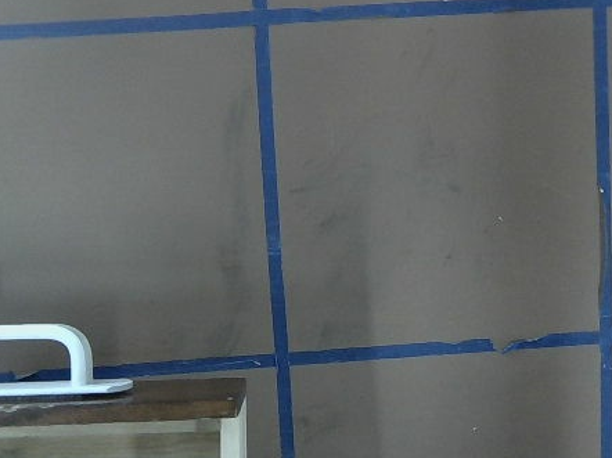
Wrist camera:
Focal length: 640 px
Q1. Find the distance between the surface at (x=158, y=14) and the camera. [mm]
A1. Around 446 millimeters.

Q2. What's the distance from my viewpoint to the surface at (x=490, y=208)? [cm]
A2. Around 45.9 centimeters.

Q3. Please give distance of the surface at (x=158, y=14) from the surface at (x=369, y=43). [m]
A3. Around 0.145 meters.

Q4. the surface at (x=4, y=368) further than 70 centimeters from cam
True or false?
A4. False.

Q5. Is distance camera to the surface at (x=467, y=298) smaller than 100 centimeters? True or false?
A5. True.

